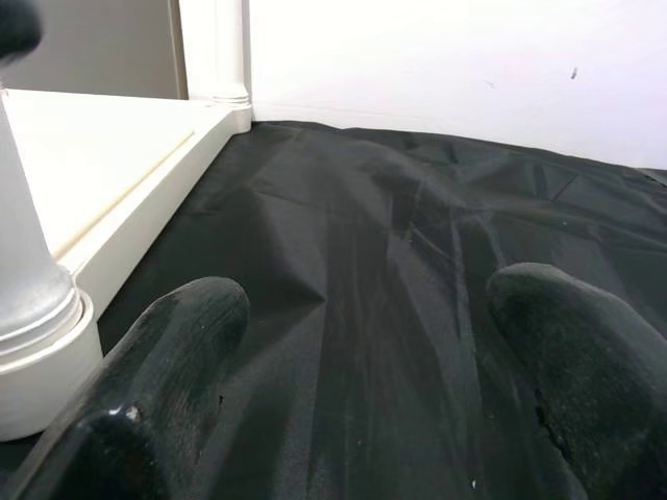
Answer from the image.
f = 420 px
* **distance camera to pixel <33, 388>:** 144 mm.
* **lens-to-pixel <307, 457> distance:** 152 mm.
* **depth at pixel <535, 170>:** 466 mm.
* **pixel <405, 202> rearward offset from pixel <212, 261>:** 83 mm.
